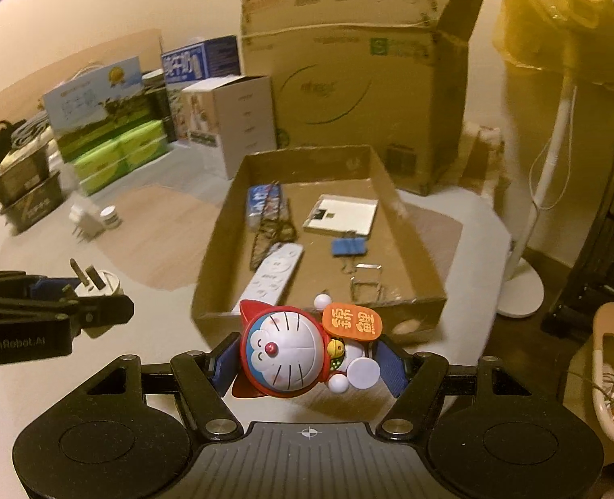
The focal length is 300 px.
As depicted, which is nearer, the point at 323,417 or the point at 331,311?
the point at 331,311

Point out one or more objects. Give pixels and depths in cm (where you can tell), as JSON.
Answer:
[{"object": "blue packet", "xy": [261, 202], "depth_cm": 41.5}, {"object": "fan stand", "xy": [519, 295], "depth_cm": 82.2}, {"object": "blue binder clip", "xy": [348, 247], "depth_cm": 35.6}, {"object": "wire coil", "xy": [271, 234]}, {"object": "white power strip", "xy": [275, 276], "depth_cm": 32.3}, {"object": "flat white box", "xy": [342, 216], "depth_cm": 42.4}]

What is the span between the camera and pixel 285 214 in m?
0.400

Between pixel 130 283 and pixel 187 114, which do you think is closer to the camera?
pixel 130 283

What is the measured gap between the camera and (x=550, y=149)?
586 millimetres

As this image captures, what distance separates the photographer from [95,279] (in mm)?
160

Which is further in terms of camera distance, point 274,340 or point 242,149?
point 242,149

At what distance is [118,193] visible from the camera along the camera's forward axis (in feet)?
1.873

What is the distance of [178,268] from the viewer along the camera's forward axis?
0.368 meters

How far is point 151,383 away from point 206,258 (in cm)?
21.5

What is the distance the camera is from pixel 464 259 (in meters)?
0.350

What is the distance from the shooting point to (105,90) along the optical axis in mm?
549

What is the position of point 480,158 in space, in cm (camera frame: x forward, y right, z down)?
(57.8, 38.9, -21.1)

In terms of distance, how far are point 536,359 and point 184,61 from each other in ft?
4.147

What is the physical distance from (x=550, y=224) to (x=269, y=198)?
40.91 inches

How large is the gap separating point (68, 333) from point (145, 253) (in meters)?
0.327

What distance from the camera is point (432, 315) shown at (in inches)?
9.17

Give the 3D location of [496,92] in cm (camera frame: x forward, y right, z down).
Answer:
(73.3, 60.6, -52.0)
